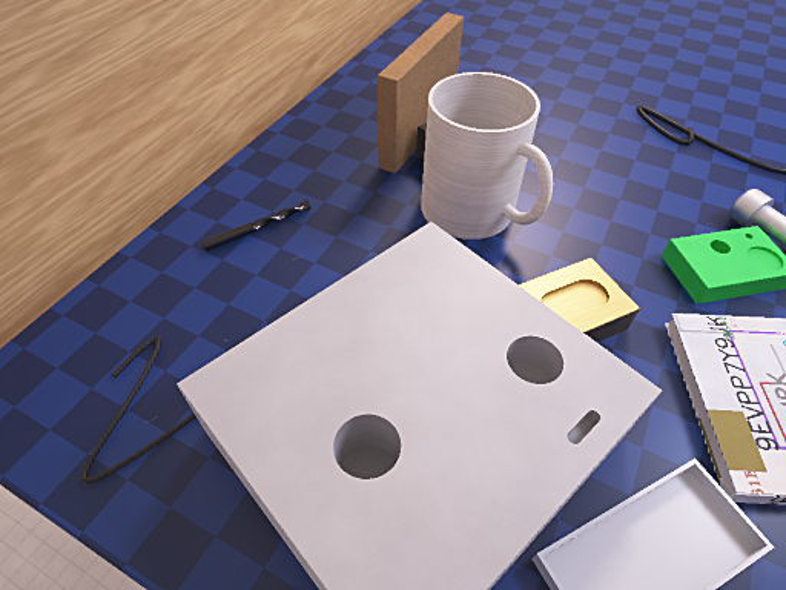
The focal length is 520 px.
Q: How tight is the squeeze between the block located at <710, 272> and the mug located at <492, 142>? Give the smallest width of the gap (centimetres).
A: 11.5 cm
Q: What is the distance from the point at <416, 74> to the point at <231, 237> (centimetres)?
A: 22.4 cm
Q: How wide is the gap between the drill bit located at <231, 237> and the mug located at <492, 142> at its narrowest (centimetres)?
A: 10.3 cm
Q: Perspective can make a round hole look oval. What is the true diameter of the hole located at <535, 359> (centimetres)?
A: 3.4 cm
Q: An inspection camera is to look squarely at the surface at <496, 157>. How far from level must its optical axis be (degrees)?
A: 0°
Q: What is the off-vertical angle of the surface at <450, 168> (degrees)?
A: 0°
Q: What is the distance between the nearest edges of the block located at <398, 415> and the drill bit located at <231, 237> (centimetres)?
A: 13.0 cm
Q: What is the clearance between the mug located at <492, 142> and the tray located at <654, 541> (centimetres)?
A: 20.4 cm
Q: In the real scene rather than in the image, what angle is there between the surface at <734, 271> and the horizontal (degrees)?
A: 0°
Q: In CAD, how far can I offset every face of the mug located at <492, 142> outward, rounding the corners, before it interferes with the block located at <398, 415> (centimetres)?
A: 5.4 cm
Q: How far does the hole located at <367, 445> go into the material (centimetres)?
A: 4.5 cm
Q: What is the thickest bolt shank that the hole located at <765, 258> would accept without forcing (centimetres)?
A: 2.8 cm
